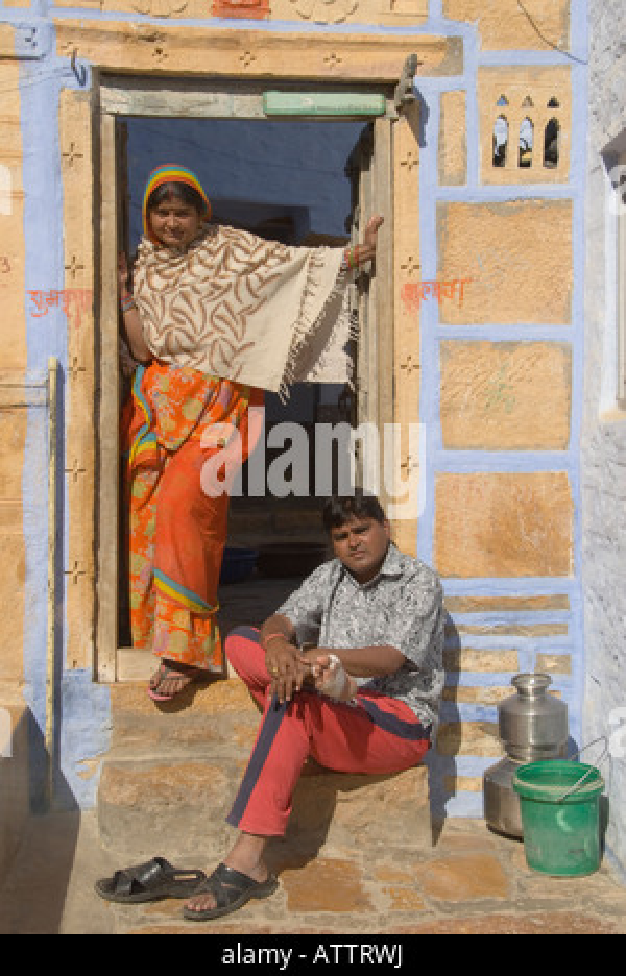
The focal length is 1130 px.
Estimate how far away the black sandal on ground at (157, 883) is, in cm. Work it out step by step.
Opposite edges: (95, 886), (205, 874)
Real size ≈ 35.2 cm
Apparent size = √((205 − 95)² + (886 − 874)²) = 111 px
Distance = focal length × real size ÷ apparent size = 1130 × 35.2 ÷ 111 = 358.3 cm
